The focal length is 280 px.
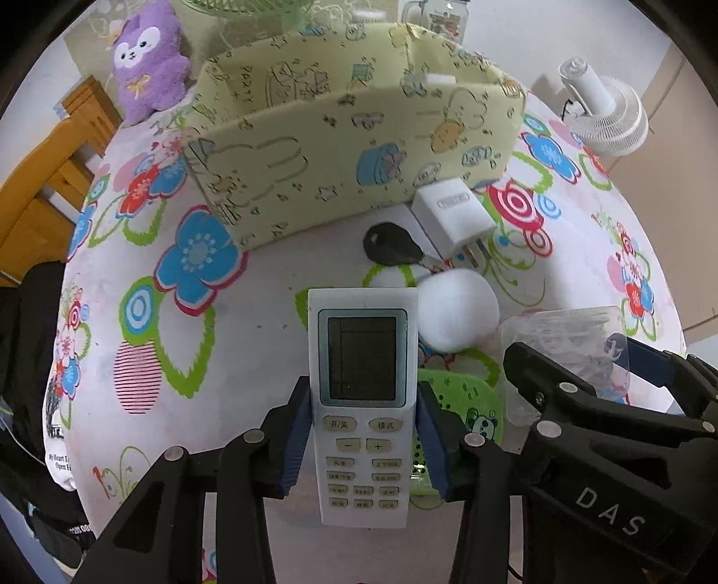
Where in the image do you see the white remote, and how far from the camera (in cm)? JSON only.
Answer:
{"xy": [361, 404], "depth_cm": 10.4}

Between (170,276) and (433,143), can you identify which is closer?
(433,143)

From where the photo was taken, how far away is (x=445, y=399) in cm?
14.4

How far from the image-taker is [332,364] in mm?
106

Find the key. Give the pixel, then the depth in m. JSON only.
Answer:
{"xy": [389, 245], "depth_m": 0.176}

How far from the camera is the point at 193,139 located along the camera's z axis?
0.08 metres

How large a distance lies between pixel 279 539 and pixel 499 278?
228 millimetres

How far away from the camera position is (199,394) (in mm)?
149

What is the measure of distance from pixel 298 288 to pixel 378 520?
0.14 metres

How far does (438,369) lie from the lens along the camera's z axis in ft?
0.51

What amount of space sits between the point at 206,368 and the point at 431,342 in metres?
0.14

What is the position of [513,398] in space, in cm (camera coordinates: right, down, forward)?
(8.5, 4.7, 13.2)

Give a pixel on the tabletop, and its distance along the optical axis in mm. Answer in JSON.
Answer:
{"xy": [278, 315], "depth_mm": 165}

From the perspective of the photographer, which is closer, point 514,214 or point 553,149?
point 514,214

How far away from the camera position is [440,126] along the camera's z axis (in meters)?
0.12

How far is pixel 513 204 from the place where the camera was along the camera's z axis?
19.6 centimetres

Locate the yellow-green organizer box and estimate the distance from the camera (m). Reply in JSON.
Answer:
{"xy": [341, 148], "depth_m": 0.119}

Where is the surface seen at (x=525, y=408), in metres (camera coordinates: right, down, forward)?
(0.089, 0.051, 0.124)

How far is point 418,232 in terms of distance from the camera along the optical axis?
18.3 cm

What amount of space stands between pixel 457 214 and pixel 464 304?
0.190 ft

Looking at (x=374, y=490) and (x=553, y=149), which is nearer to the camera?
(x=374, y=490)
